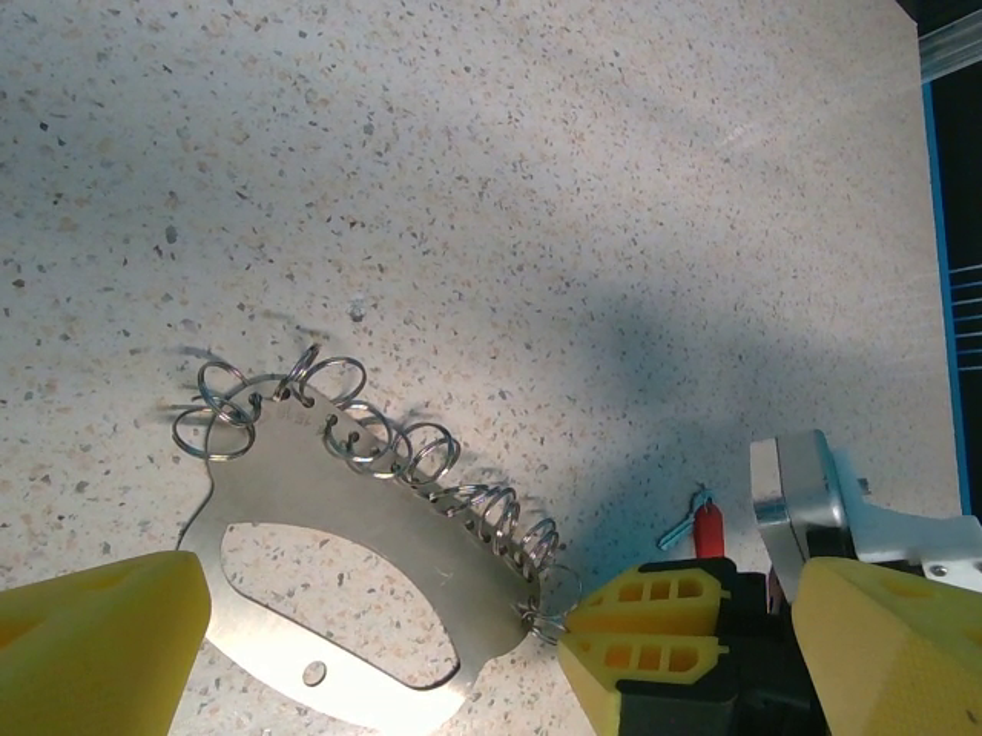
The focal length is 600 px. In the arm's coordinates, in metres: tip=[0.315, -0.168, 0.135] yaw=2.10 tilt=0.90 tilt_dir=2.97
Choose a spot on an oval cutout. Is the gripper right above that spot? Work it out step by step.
Oval cutout: at (318, 578)
Going straight down, the gripper lands at: (256, 523)
Gap right in the image ≈ 0.021 m
Gap up in the image ≈ -0.019 m
Image right, in the arm's axes = (cos(yaw), sin(yaw)) = (cos(2.10), sin(2.10)) = (-0.505, 0.863)
Image up, in the arm's axes = (-sin(yaw), cos(yaw)) = (-0.863, -0.505)
Move = gap right × image right + gap up × image up = 0.021 × (-0.505, 0.863) + (-0.019) × (-0.863, -0.505) = (0.006, 0.028) m
Target = tip + move = (0.315, -0.168) + (0.006, 0.028) = (0.321, -0.140) m
Length of the move = √(0.006² + 0.028²) = 0.029 m
Lined up (within 0.02 m)? 0.029 ≥ 0.02, so no
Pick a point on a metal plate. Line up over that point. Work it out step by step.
Metal plate: at (287, 482)
Going straight down, the gripper lands at: (256, 523)
Gap right in the image ≈ 0.008 m
Gap up in the image ≈ 0.012 m
Image right, in the arm's axes = (cos(yaw), sin(yaw)) = (cos(2.10), sin(2.10)) = (-0.505, 0.863)
Image up, in the arm's axes = (-sin(yaw), cos(yaw)) = (-0.863, -0.505)
Move = gap right × image right + gap up × image up = 0.008 × (-0.505, 0.863) + 0.012 × (-0.863, -0.505) = (-0.014, 0.001) m
Target = tip + move = (0.315, -0.168) + (-0.014, 0.001) = (0.301, -0.167) m
Length of the move = √((-0.014)² + 0.001²) = 0.014 m
Lined up already (within 0.02 m)? 0.014 < 0.02, so yes
